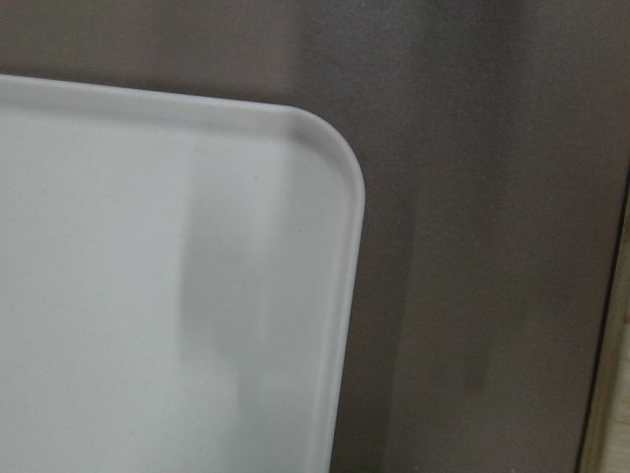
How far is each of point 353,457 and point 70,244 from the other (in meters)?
0.15

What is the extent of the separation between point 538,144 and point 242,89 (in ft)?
0.39

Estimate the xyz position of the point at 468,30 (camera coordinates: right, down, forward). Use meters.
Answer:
(0.058, -0.079, 0.175)

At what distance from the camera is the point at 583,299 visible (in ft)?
0.57

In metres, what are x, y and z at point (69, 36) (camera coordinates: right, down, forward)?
(-0.105, -0.084, 0.192)

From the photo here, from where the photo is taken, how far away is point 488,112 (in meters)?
0.17

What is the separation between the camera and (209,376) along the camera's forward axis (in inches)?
7.37

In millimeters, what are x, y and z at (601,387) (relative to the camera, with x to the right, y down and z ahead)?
(105, 56, 167)

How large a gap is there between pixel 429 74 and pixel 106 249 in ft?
0.49

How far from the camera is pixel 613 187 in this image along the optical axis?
171 mm

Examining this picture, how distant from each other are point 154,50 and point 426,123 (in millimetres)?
115

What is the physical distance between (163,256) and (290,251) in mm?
53

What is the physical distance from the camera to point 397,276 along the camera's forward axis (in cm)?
18.0

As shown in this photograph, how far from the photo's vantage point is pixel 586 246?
0.17 meters

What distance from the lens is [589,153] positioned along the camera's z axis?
171 millimetres

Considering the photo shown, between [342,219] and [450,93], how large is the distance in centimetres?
6.4

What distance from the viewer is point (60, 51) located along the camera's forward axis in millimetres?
193

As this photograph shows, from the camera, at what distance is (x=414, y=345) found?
0.18 meters
